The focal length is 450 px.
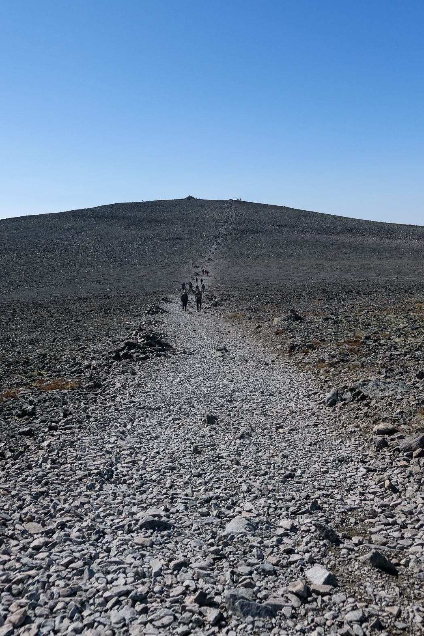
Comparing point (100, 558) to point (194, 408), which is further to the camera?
point (194, 408)

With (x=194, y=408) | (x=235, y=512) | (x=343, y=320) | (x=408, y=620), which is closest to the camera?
(x=408, y=620)

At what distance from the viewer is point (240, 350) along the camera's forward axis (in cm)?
2534

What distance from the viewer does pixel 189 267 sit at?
78486mm

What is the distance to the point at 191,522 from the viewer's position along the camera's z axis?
8.39m

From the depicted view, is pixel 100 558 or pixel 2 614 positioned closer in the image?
pixel 2 614

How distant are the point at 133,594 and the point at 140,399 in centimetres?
1007

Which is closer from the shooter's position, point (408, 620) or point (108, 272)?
point (408, 620)

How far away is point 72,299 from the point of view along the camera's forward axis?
5308cm

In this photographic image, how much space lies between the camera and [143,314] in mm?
39298

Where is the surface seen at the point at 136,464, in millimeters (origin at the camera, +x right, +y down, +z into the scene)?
(-1850, 3596, 10868)

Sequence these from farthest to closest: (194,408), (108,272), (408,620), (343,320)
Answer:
(108,272)
(343,320)
(194,408)
(408,620)

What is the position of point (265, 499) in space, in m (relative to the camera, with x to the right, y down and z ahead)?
(1.09, 3.74, 9.18)

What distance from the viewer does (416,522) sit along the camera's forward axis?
8.20 metres

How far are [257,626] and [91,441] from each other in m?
7.63

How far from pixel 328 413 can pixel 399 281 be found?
49.2 meters

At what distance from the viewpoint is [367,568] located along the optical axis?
6.99 meters

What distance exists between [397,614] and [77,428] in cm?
993

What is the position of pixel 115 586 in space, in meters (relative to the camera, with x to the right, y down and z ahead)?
(-1.44, 4.00, 6.58)

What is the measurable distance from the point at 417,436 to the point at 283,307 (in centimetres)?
2924

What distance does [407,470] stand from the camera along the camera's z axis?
10049mm

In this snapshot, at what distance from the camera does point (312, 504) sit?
8787 mm

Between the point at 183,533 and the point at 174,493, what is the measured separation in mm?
1462
